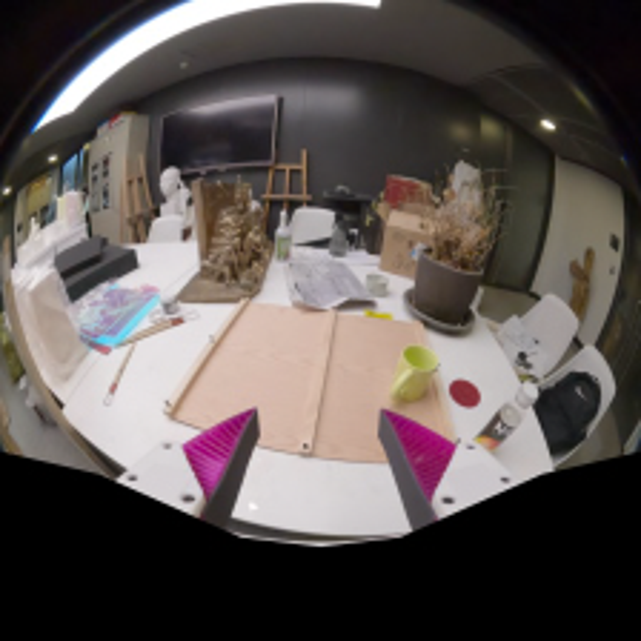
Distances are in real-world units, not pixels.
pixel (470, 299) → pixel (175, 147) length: 319 centimeters
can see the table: yep
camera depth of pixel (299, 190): 244 centimeters
